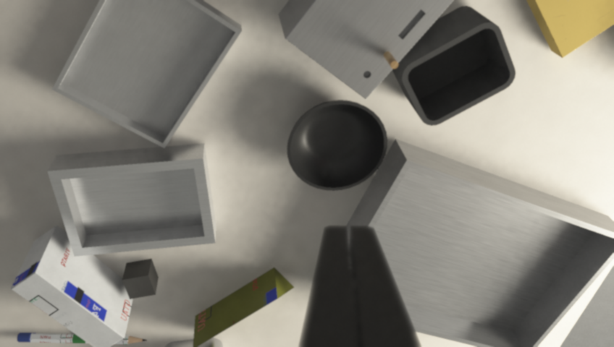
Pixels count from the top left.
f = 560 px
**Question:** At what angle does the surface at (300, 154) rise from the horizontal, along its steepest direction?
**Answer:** Approx. 53 deg.

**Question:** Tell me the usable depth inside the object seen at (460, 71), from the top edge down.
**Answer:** Approx. 2 inches.

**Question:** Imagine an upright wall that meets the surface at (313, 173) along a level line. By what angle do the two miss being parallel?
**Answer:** Approx. 30 deg.

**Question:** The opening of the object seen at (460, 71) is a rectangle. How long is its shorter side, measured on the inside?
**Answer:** Approx. 2 inches.

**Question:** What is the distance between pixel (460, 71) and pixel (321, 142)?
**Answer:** Approx. 5 inches.

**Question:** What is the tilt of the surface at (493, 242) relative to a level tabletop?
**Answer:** Approx. 0 deg.

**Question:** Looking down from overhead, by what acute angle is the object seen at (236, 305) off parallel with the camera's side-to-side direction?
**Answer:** Approx. 34 deg.

